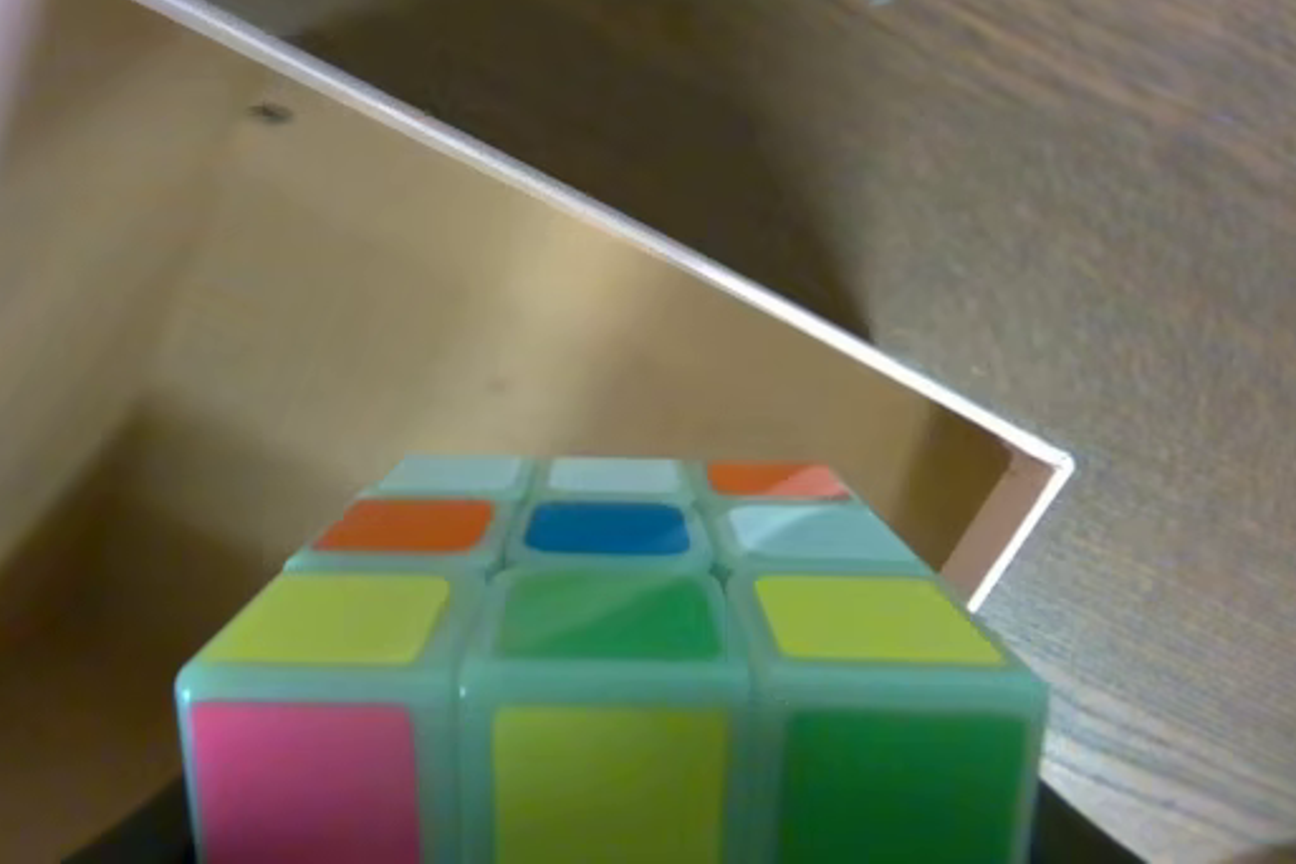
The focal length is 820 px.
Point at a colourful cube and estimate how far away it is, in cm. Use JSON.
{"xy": [898, 701], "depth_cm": 5.4}
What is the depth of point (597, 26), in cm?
21.4
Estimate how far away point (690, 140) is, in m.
0.22
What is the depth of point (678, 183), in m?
0.22
